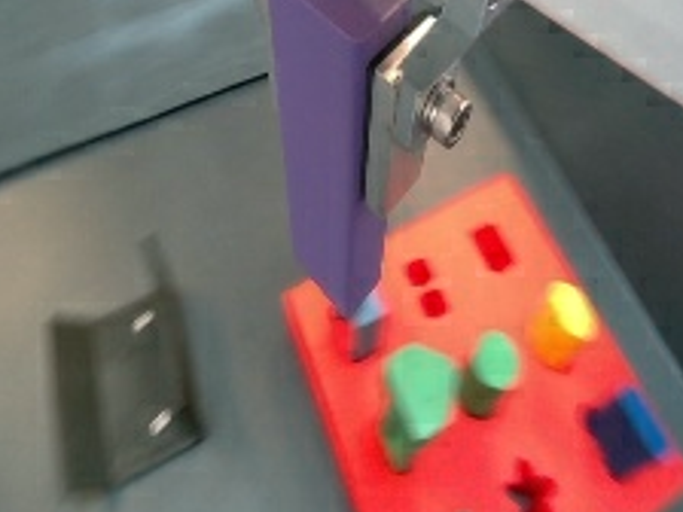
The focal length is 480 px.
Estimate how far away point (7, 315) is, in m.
0.458
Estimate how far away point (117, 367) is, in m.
0.429
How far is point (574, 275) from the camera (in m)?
0.464
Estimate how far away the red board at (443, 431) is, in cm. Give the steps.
True span: about 23.0 cm
Edge pixels: (349, 483), (611, 339)
Span in the image = sqrt((611 - 349)^2 + (483 - 339)^2) = 299 px
Depth = focal length * true span / span in the image = 480 * 23.0 / 299 = 36.9 cm
